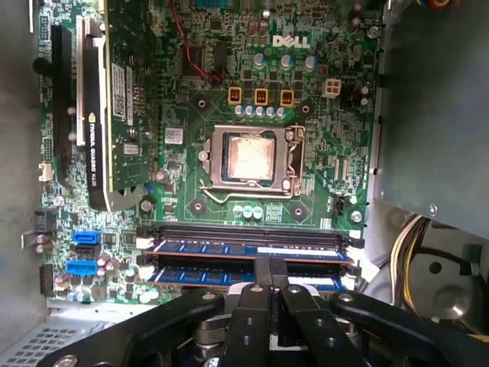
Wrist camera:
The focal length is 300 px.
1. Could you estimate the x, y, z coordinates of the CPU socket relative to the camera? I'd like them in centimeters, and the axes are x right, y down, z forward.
(0.3, -1.8, 21.6)
